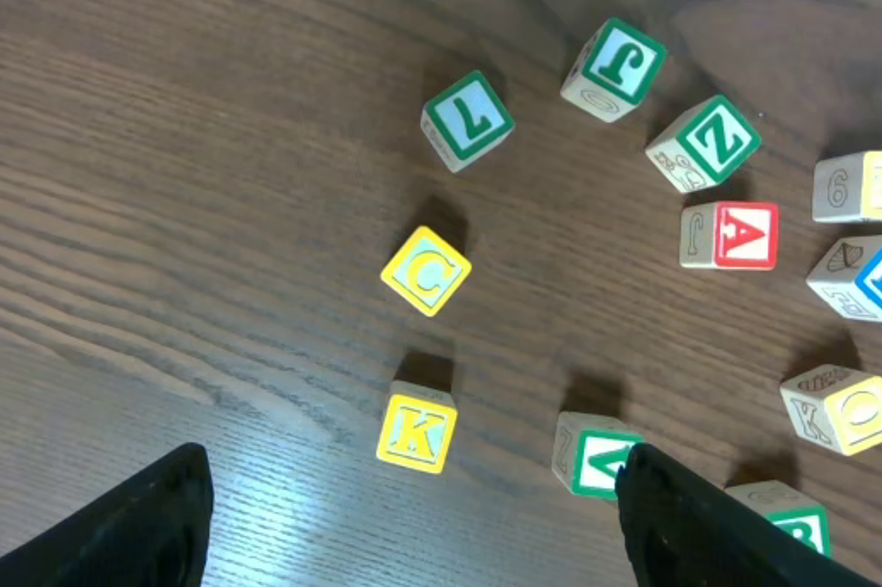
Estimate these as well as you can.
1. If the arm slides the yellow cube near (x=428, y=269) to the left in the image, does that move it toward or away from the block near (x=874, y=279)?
away from
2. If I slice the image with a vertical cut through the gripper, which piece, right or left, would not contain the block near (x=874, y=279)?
left
